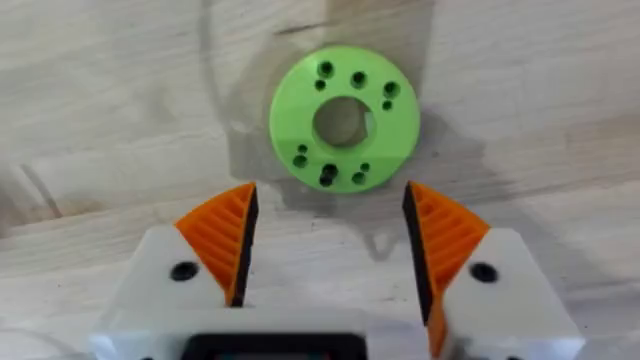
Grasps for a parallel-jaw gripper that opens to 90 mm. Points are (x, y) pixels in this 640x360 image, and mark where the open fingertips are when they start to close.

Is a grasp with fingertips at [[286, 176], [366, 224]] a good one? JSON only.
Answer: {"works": false, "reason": "slips"}

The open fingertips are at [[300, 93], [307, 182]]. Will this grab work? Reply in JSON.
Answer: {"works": false, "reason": "finger_hits_object"}

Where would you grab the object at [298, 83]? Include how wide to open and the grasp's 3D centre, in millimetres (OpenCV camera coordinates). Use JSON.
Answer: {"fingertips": [[348, 118], [433, 115]], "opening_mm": 52, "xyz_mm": [41, -36, 227]}

